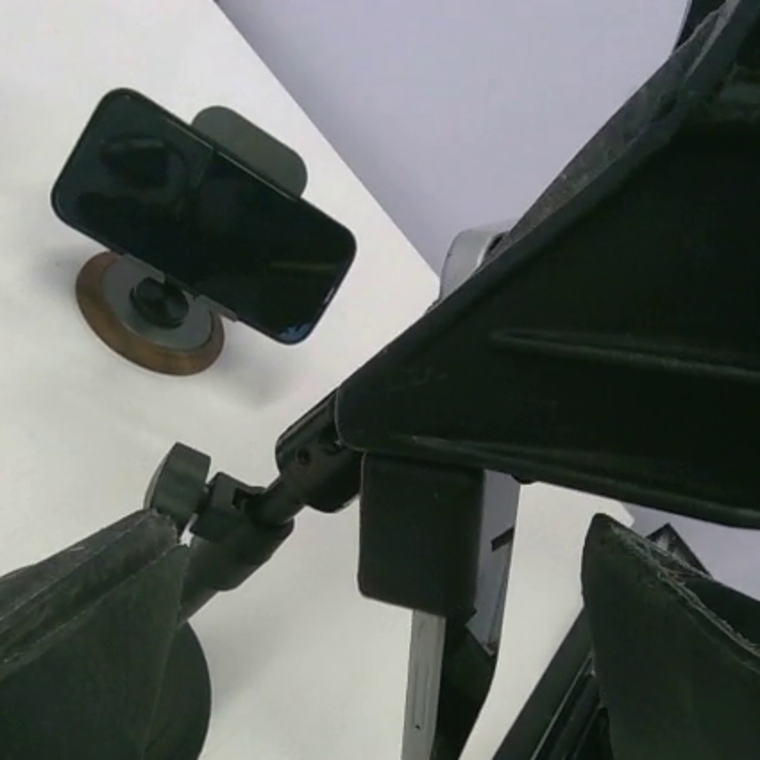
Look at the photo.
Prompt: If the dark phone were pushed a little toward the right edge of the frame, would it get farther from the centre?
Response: no

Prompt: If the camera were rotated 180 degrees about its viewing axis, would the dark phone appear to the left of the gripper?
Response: no

